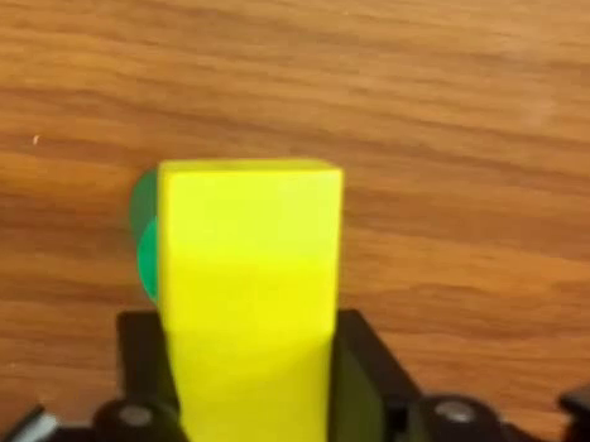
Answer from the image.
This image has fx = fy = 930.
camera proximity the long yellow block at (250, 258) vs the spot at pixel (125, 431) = spot at pixel (125, 431)
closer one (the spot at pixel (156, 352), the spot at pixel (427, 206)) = spot at pixel (156, 352)
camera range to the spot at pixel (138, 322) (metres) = 0.158
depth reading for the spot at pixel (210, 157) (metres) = 0.271
